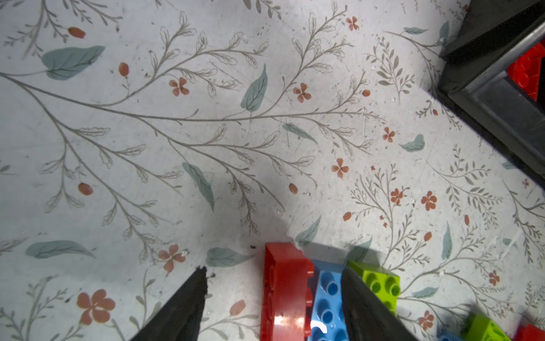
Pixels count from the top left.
How far off is the green brick at (383, 283) from the blue brick at (327, 298)? Roughly is fine.
4 centimetres.

How far off is the loose red brick at (286, 295) from point (418, 197)? Roughly is fine.
14 centimetres.

How far off is point (119, 13) from point (359, 182)? Roughly is fine.
20 centimetres.

How far off is point (253, 192) from point (446, 308)? Roughly is fine.
20 centimetres.

How far off is point (337, 83) from point (52, 56)? Roughly is fine.
19 centimetres.

Is the green brick at (383, 283) less than 10 centimetres away from where the picture was taken?
No.

